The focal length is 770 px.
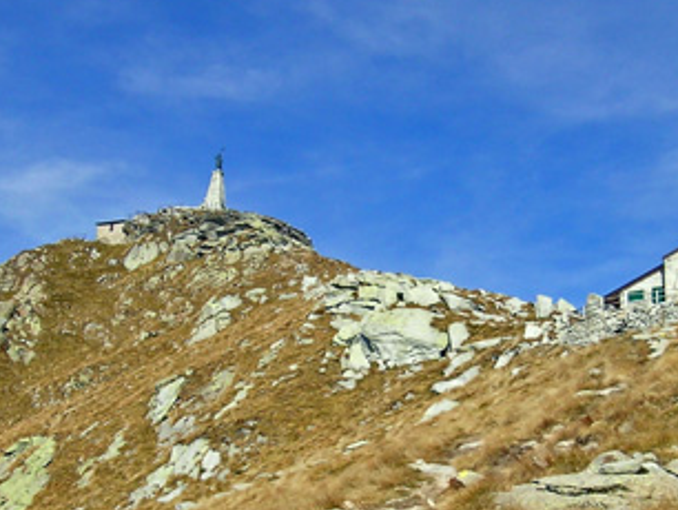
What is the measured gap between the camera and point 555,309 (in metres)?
46.4

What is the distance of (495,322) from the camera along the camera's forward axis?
45.8 m

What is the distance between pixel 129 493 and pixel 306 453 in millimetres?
12367

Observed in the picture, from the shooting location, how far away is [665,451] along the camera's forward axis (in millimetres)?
16320

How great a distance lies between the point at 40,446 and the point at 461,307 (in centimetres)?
2888

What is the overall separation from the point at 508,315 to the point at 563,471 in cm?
3232

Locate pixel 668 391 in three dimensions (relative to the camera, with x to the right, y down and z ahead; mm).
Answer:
(9516, 3972, 21020)

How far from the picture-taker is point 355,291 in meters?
54.4

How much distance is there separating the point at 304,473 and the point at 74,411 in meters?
33.7

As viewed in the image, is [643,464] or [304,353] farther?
[304,353]

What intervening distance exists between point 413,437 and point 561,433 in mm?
6987

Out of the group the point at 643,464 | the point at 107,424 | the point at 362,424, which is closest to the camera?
the point at 643,464

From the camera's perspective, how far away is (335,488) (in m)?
20.8

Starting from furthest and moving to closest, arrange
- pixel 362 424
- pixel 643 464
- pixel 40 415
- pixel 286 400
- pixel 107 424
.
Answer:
pixel 40 415, pixel 107 424, pixel 286 400, pixel 362 424, pixel 643 464

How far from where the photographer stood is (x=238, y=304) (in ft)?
221

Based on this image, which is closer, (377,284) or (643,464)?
(643,464)

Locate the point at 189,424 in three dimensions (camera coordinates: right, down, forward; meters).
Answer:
(-8.31, 9.92, 44.72)

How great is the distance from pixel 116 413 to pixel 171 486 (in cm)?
1545

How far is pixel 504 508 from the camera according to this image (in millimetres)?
14795

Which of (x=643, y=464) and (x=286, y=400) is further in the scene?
(x=286, y=400)

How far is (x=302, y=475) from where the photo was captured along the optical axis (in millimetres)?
28096

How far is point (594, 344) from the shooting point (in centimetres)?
3209

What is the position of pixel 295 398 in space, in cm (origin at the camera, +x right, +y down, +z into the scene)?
(-216, 790, 4168)
